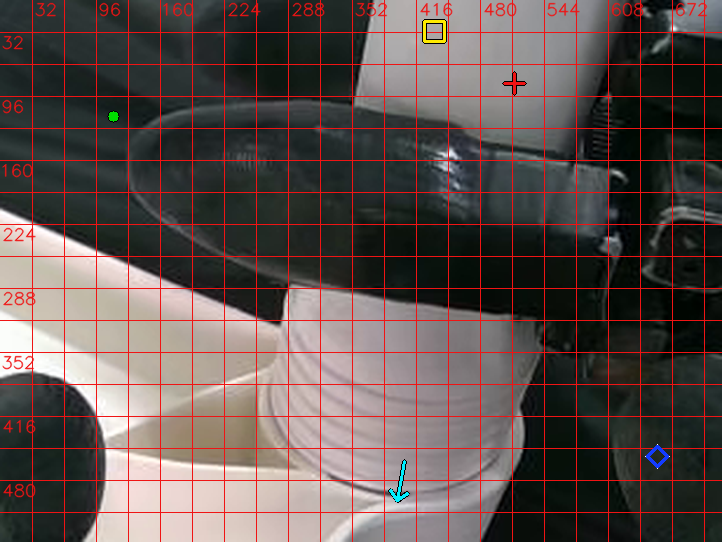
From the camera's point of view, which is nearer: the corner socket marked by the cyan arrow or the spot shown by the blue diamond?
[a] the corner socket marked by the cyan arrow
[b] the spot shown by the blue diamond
[b]
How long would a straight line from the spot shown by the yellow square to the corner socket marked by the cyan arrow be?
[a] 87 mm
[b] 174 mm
[a]
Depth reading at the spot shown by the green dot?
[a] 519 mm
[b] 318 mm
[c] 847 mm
[b]
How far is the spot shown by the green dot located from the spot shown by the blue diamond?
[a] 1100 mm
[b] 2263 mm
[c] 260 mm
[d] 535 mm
[c]
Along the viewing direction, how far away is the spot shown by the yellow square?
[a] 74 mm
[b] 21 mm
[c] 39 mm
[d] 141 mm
[d]
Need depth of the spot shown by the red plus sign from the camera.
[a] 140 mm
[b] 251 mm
[a]
